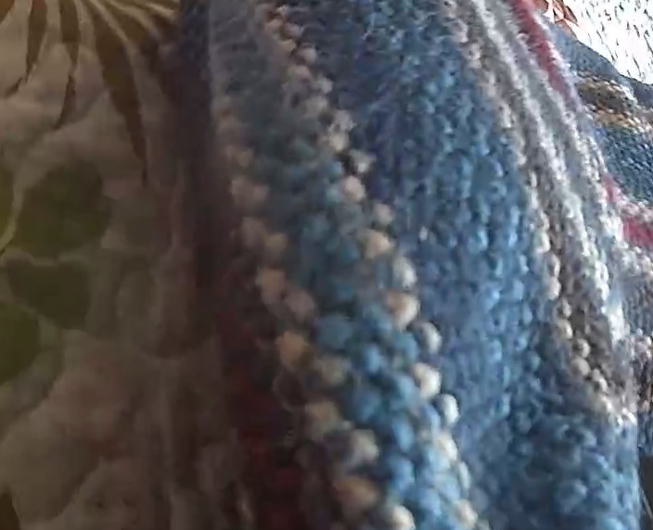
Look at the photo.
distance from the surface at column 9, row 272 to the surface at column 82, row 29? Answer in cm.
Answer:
5.7 centimeters
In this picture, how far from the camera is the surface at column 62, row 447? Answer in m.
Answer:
0.095 meters
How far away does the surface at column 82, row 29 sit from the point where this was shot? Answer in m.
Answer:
0.117 meters
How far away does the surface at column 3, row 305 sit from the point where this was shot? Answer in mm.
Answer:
97 millimeters
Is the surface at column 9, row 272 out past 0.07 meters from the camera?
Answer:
Yes
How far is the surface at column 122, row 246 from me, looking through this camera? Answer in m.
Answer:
0.113 meters
